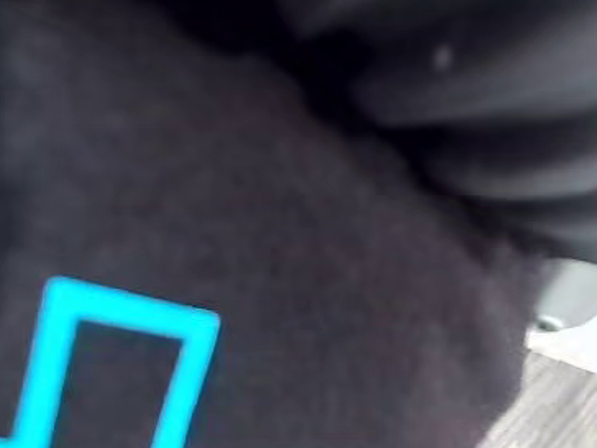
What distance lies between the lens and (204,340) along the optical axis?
5.9cm

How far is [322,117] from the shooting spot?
0.067m

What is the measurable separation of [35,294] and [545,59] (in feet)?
0.187

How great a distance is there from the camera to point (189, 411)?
58 mm

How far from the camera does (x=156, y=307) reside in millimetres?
57

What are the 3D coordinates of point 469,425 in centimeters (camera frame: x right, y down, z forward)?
(2.9, 3.4, 8.2)

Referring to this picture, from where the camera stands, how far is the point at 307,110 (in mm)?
67

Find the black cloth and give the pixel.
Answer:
(287, 374)

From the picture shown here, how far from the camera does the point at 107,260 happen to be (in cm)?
5.5

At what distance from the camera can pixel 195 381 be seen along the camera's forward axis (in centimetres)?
5.9

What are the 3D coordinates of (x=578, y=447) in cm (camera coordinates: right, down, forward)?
(82.1, 65.5, 142.3)

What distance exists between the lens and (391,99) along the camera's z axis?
0.062 m

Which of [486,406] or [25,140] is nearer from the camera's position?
[25,140]

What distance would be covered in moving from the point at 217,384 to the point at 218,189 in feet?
0.079

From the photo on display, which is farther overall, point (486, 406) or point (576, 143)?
point (486, 406)
